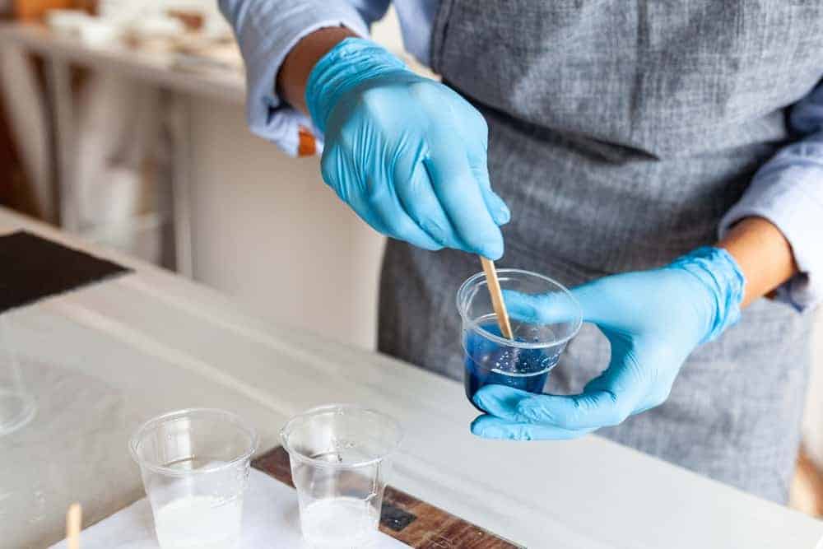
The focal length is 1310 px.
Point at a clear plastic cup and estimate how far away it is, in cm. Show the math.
Location: (527, 335)
Endpoints: (463, 379), (562, 286)
Span in pixels = √((562 - 463)² + (379 - 286)²) = 136 px
Real span ≈ 8.2 cm
Depth = focal length × real span / span in pixels = 1310 × 8.2 / 136 = 79.0 cm
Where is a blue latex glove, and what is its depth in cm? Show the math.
Location: (634, 341)
Endpoints: (481, 435), (738, 267)
Span in pixels = √((738 - 481)² + (435 - 267)²) = 307 px
Real span ≈ 19.0 cm
Depth = focal length × real span / span in pixels = 1310 × 19.0 / 307 = 81.1 cm
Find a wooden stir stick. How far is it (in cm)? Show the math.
Location: (497, 297)
Endpoints: (482, 256), (509, 338)
Span in pixels = √((509 - 482)² + (338 - 256)²) = 86 px
Real span ≈ 5.2 cm
Depth = focal length × real span / span in pixels = 1310 × 5.2 / 86 = 79.2 cm
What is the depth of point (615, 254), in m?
0.98
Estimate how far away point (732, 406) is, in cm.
99.8
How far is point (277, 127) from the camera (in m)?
1.01
